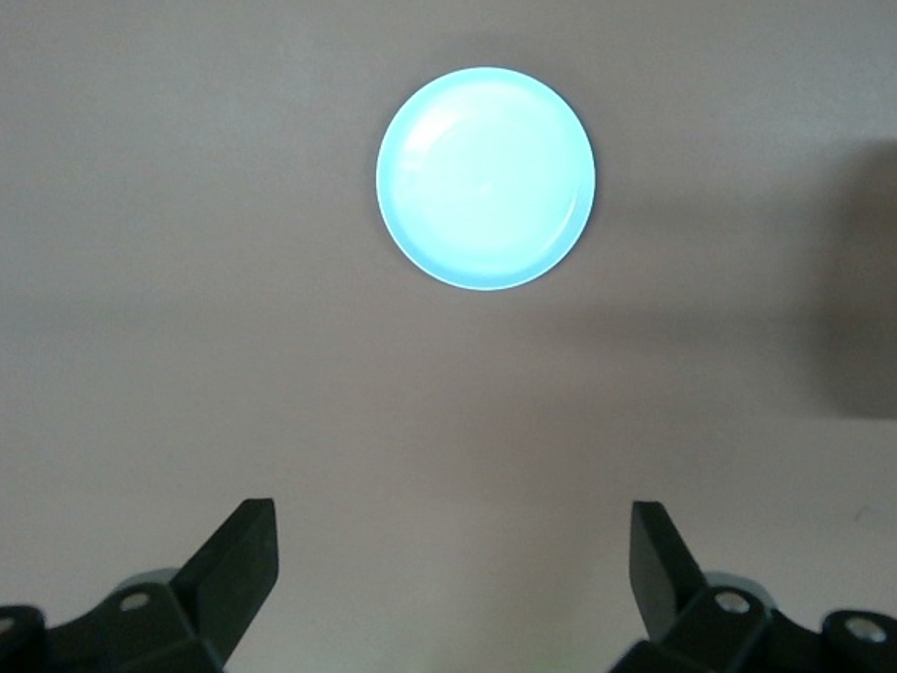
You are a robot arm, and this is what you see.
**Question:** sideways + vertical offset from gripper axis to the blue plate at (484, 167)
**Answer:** 0.003 m to the right / 0.151 m up

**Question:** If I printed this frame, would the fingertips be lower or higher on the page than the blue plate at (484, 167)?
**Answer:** lower

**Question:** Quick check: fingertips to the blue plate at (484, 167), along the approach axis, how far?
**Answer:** 0.369 m

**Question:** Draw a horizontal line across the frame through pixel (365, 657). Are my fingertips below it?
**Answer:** no

